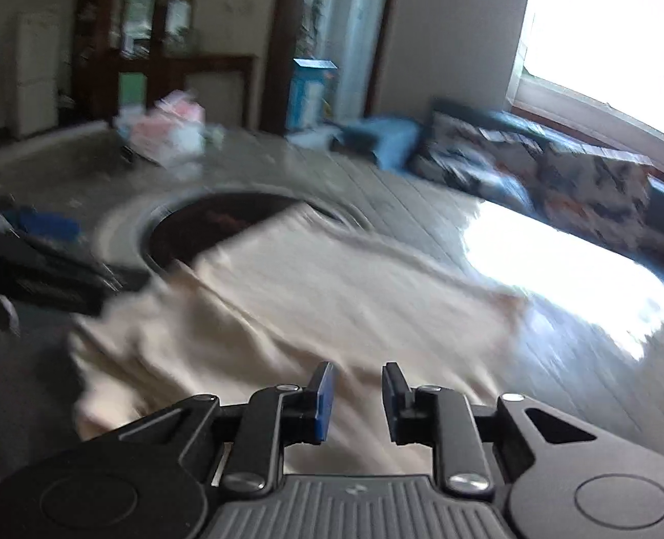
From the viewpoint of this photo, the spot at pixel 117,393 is 0.192 metres away.
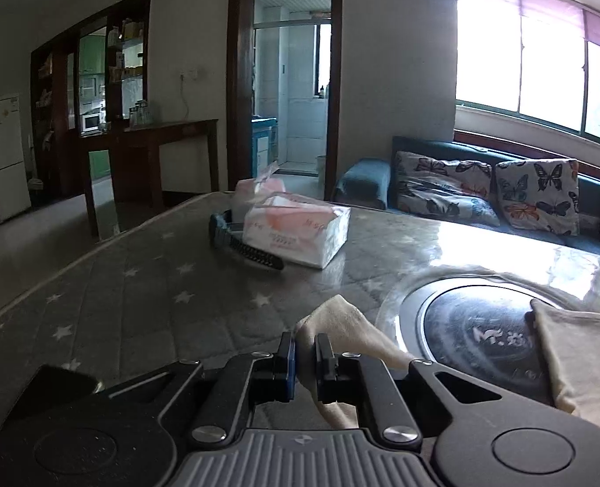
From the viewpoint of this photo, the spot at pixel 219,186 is 2.594 metres away.
